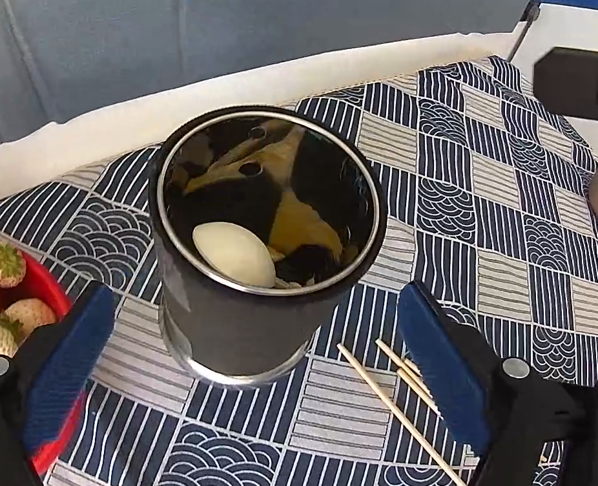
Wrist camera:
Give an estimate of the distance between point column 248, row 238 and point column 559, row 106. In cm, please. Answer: 13 centimetres.
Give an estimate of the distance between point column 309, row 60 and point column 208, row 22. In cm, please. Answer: 17 centimetres.
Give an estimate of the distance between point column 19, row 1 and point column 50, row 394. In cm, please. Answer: 31 centimetres.
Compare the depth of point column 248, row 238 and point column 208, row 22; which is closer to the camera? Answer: Point column 248, row 238.
